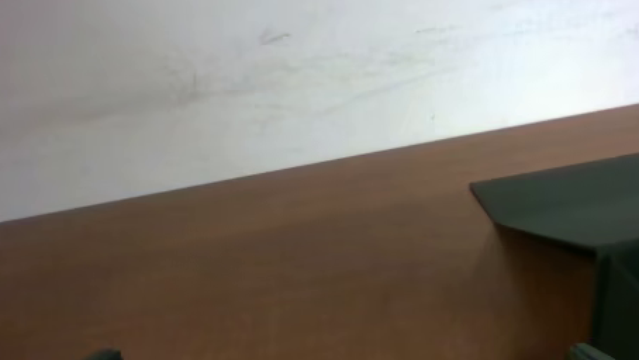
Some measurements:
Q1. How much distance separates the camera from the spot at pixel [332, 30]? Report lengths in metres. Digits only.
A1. 0.566

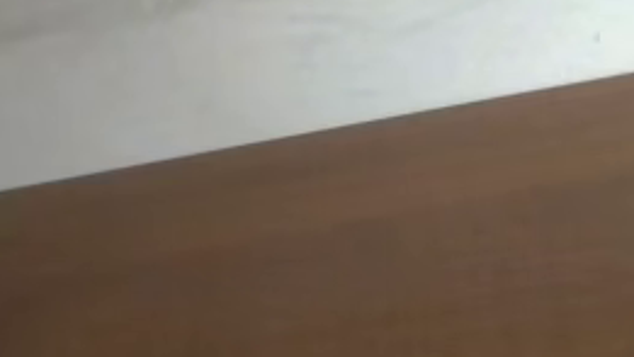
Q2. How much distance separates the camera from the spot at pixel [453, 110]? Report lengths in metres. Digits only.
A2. 0.617

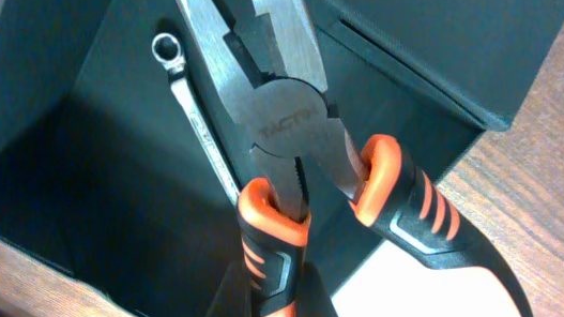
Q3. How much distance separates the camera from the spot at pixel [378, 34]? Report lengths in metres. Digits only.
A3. 0.132

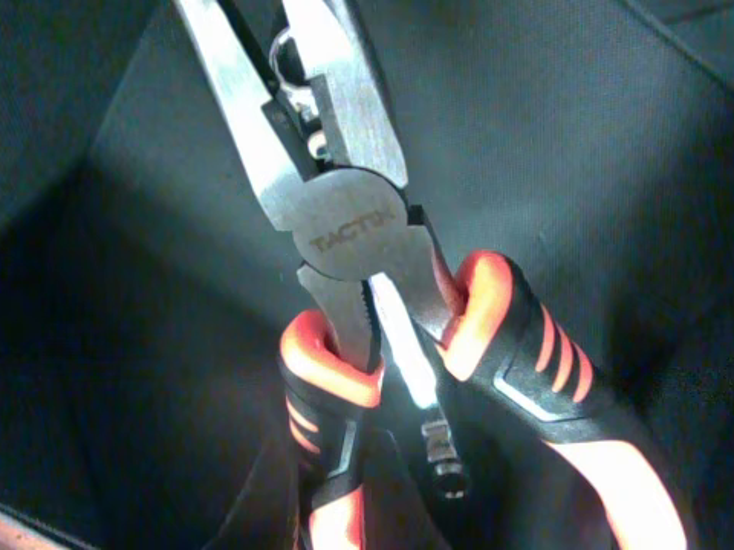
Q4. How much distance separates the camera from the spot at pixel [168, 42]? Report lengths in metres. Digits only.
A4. 0.143

